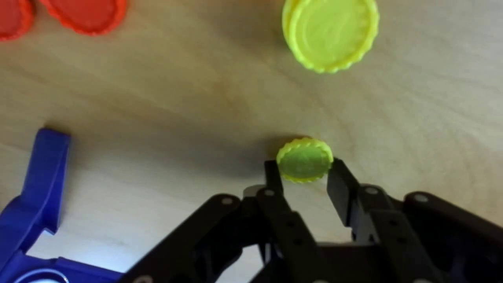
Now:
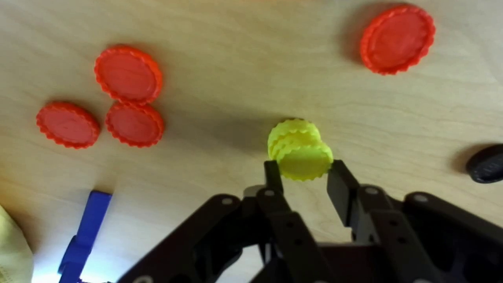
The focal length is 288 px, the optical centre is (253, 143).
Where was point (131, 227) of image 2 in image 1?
[103, 192]
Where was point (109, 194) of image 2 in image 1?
[66, 134]
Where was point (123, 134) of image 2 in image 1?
[66, 10]
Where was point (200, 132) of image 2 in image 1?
[181, 12]
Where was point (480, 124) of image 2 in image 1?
out of view
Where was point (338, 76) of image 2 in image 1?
out of view
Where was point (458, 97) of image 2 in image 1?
out of view
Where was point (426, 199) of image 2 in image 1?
on the gripper
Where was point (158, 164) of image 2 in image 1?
[126, 77]
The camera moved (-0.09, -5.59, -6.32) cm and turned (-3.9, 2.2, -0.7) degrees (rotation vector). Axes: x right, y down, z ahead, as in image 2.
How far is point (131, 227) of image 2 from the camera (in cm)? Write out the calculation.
In image 1: (103, 192)
Lens distortion: small
Corrected for the turn = (103, 192) rotated by (3.9, -2.2, 0.7) degrees = (90, 171)
Parallax in y = 171 − 227 = -56 px
Pixels from centre = 171 − 143 = 28 px
Depth = (focal length × move down − pixels from centre × move ahead) / parallax = (288 × (-5.59) − 28 × (-6.32)) / (-56) = (-1609.92 − (-176.96)) / (-56) = -1432.96 / (-56) = 25.6 cm
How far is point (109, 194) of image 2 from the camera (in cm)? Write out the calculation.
In image 1: (66, 134)
Lens distortion: small
Corrected for the turn = (66, 134) rotated by (3.9, -2.2, 0.7) degrees = (49, 111)
Parallax in y = 111 − 194 = -83 px
Pixels from centre = 111 − 143 = -32 px
Depth = (focal length × move down − pixels from centre × move ahead) / parallax = (288 × (-5.59) − (-32) × (-6.32)) / (-83) = (-1609.92 − 202.24) / (-83) = -1812.16 / (-83) = 21.8 cm
